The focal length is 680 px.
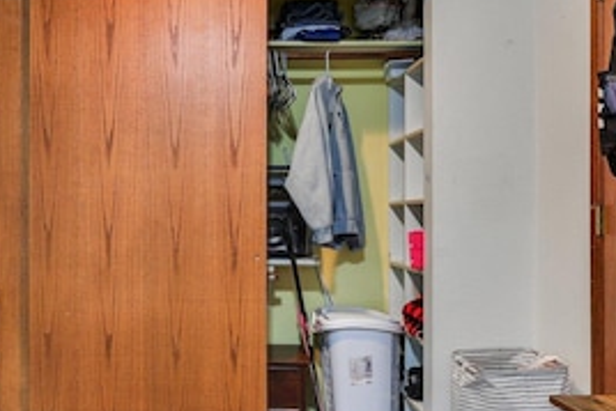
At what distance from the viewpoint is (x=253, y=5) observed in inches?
105

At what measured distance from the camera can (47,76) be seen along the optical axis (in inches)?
101

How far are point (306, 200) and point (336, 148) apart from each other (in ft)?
0.93

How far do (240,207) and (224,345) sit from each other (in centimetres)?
54

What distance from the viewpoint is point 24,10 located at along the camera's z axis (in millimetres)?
2663

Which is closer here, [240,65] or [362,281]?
[240,65]

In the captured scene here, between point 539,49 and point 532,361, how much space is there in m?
1.19

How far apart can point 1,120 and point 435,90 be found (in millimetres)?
1750

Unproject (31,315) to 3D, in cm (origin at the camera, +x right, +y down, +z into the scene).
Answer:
(-109, 43, 253)

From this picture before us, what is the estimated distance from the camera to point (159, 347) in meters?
2.59

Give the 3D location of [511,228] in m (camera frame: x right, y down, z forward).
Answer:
(0.78, 0.09, 2.77)

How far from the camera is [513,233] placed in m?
2.77

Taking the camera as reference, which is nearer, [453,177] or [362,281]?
[453,177]

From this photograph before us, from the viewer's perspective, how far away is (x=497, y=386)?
2.36 meters

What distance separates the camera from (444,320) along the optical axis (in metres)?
2.73

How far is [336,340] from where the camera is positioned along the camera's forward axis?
9.55ft

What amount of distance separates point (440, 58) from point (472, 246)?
2.46 ft

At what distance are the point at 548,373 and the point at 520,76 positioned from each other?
44.8 inches

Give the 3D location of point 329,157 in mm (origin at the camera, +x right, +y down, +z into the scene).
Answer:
(84, -213, 3035)

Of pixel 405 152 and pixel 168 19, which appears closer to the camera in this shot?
pixel 168 19

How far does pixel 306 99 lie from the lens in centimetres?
329
